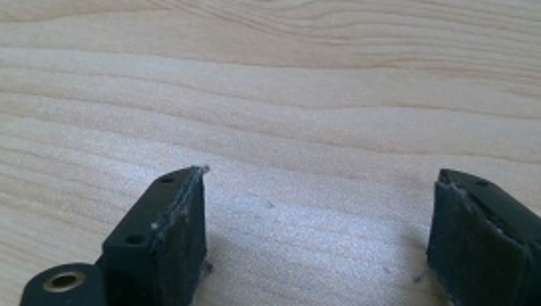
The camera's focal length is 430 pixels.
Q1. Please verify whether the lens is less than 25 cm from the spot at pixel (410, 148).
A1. yes

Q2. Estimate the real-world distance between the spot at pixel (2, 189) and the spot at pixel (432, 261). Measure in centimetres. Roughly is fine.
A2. 11 cm

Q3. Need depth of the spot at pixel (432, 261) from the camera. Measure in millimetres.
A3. 103 mm

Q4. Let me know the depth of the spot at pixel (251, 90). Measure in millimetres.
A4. 136 mm

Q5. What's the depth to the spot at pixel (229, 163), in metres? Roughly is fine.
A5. 0.12 m

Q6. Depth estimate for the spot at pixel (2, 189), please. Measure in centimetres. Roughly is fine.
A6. 12 cm

